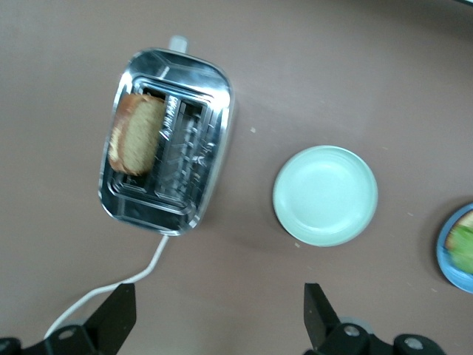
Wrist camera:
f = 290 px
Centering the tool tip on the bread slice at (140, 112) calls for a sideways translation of 11.4 cm left.
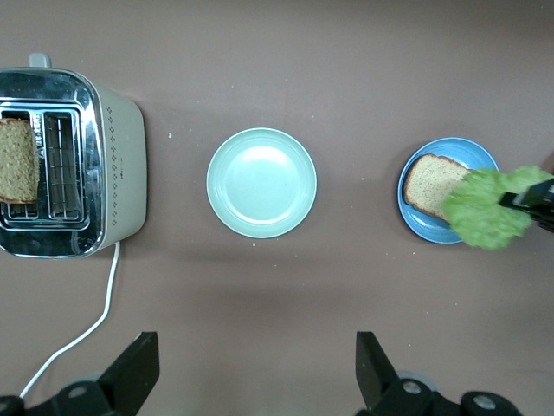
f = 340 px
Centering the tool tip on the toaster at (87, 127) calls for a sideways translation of 24.0 cm left.
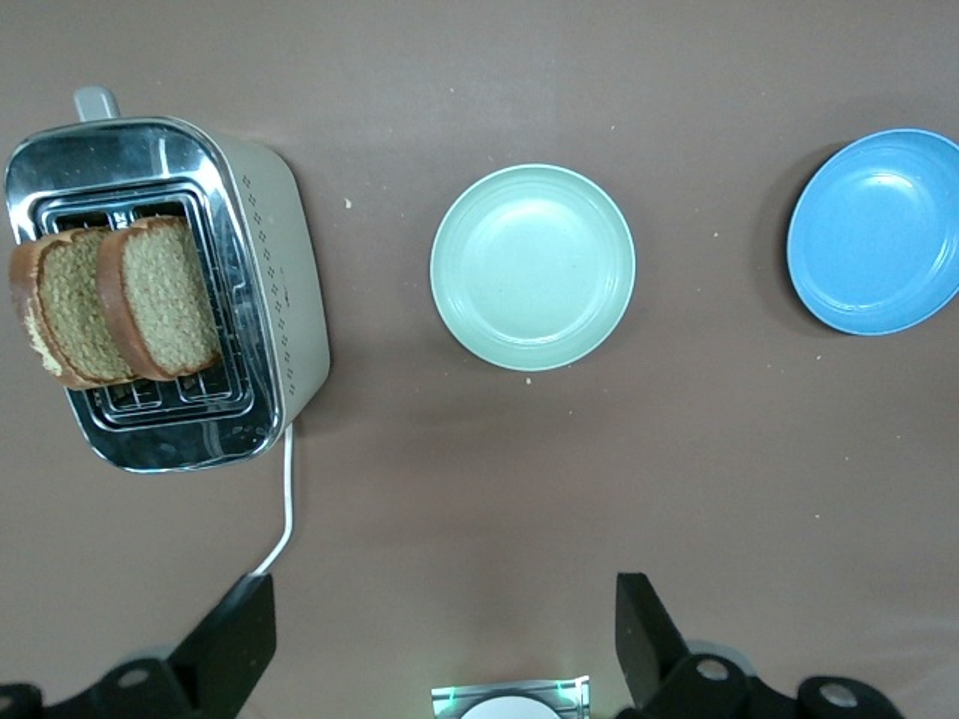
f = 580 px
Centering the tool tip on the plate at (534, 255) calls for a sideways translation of 5.9 cm right.
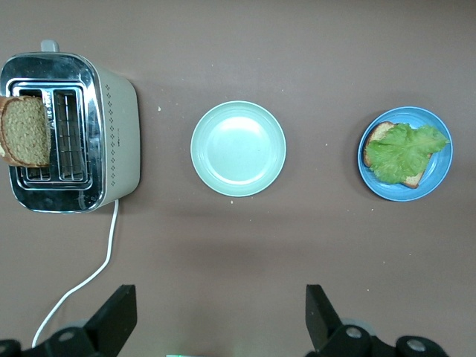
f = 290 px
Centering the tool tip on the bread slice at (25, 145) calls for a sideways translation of 31.3 cm left.
